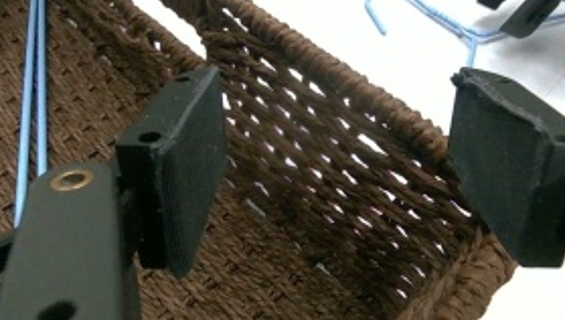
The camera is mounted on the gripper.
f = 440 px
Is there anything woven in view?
Yes, there is a brown woven basket.

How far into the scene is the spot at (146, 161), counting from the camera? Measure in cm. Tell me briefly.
Approximately 7.7 cm.

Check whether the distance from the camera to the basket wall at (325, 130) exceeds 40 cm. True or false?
False

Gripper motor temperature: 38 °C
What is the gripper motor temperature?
The gripper motor temperature is 38 °C.

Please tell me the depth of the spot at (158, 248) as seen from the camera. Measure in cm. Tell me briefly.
That's 8.4 cm.

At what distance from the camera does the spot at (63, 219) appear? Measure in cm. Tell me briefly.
About 6.8 cm.

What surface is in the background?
A plain white surface

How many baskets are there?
One basket

